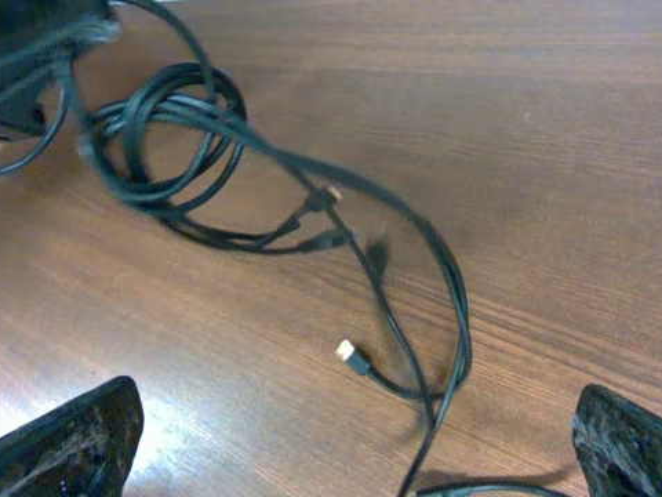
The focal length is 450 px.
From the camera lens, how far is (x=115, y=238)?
2.013 feet

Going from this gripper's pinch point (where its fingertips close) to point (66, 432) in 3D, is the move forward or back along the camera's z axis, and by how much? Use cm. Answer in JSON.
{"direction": "back", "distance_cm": 2.0}

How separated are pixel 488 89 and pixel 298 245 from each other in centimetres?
25.8

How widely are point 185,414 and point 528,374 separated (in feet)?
1.051

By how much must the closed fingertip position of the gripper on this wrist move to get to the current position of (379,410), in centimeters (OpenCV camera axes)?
(3.4, 9.8, 27.1)

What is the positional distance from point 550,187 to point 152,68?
67.8cm

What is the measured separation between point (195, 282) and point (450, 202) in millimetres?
295

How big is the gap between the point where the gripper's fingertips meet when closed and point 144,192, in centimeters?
17.6

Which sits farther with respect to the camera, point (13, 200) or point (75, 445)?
point (13, 200)

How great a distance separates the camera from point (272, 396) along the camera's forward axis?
16.28 inches

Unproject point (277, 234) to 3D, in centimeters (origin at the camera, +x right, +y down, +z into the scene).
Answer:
(-5.7, -1.6, 49.4)

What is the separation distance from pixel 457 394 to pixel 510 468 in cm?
6.3

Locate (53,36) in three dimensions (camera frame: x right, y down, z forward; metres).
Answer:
(-0.117, -0.089, 0.195)

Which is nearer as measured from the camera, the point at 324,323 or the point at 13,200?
the point at 324,323

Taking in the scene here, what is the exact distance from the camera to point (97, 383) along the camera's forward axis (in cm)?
51.5

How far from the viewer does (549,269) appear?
354mm

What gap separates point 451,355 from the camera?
0.359 metres

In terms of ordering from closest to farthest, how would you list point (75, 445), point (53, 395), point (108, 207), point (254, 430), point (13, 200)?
1. point (75, 445)
2. point (254, 430)
3. point (53, 395)
4. point (108, 207)
5. point (13, 200)

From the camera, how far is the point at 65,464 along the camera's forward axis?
0.075 m

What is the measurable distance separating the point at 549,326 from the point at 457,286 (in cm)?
8.0

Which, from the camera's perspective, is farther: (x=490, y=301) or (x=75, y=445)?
(x=490, y=301)

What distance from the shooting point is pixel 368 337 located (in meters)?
0.397

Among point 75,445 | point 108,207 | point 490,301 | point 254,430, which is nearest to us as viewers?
point 75,445

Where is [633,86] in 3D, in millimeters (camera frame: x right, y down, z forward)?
(278, -149, 388)

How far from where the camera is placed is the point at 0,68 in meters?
0.196

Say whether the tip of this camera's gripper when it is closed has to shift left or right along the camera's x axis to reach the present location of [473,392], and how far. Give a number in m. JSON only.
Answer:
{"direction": "right", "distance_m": 0.104}

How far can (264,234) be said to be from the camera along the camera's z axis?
0.502 metres
